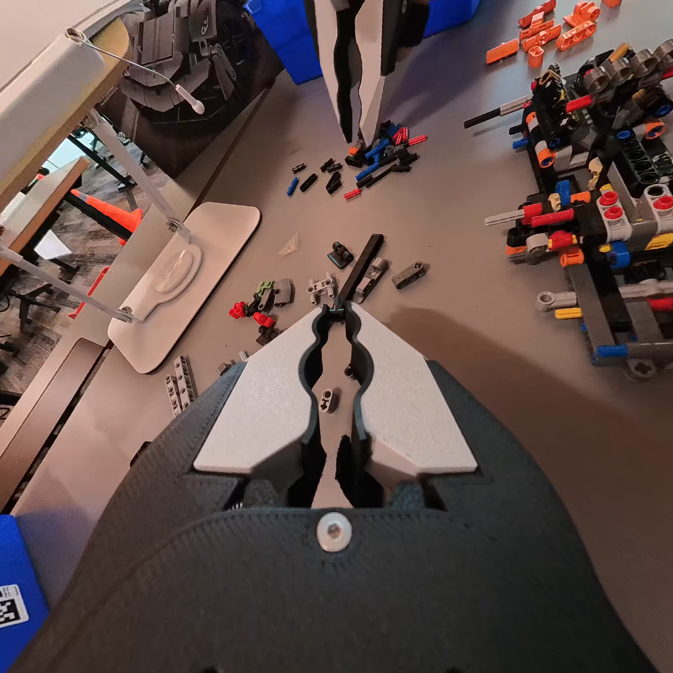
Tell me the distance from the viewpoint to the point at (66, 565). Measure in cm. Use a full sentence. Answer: From the lens, the point at (66, 565) is about 23.3 cm away.
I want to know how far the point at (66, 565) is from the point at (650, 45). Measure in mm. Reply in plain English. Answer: Straight-line distance, the point at (66, 565) to the point at (650, 45): 584 mm.
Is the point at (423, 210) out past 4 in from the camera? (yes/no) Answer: yes
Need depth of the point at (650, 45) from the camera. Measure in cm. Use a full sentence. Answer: Measured from the camera, the point at (650, 45) is 19.1 cm away.
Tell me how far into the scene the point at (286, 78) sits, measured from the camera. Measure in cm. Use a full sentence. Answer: Measured from the camera, the point at (286, 78) is 48.5 cm away.
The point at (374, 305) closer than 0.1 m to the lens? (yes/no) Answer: no
